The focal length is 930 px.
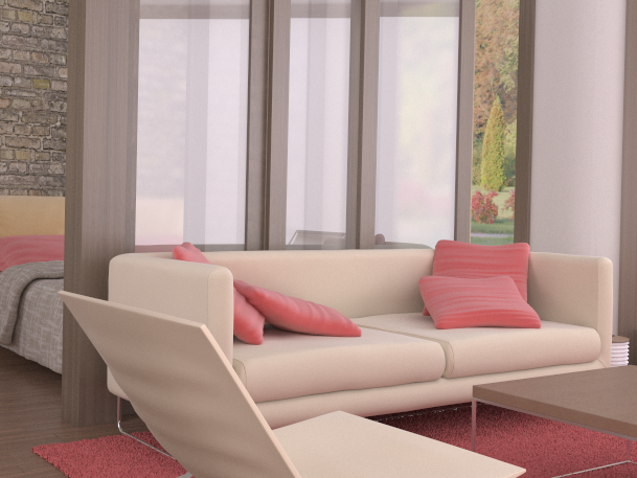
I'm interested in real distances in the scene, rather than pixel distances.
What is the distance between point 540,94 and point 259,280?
2.95m

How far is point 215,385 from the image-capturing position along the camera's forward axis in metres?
1.72

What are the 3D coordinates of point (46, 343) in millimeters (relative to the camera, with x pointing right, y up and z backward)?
(-1431, -550, -4841)

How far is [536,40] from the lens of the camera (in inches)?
248

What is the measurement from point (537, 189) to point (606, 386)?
3.29m

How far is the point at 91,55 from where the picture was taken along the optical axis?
3.91 m

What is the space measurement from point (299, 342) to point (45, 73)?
398 centimetres

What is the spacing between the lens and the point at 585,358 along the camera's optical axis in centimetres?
432

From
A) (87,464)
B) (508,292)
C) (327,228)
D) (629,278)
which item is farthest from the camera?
(629,278)

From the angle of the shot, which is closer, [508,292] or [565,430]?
[565,430]

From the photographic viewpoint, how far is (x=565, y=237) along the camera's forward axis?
241 inches

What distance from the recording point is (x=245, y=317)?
3.53 meters

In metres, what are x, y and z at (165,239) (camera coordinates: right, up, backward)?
(-0.71, 0.00, -4.29)

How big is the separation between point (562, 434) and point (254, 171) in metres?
1.86

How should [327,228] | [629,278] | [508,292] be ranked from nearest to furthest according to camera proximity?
[508,292] < [327,228] < [629,278]

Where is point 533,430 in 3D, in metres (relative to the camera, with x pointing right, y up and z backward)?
(0.93, -0.83, -4.09)

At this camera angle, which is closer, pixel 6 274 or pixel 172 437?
pixel 172 437

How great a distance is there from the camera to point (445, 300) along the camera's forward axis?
4.30m

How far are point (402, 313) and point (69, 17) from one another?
7.04 feet

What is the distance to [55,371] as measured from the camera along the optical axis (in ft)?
15.5

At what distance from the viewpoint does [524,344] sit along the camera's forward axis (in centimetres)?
406

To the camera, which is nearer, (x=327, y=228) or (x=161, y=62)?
(x=161, y=62)

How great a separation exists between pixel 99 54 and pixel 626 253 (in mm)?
3568
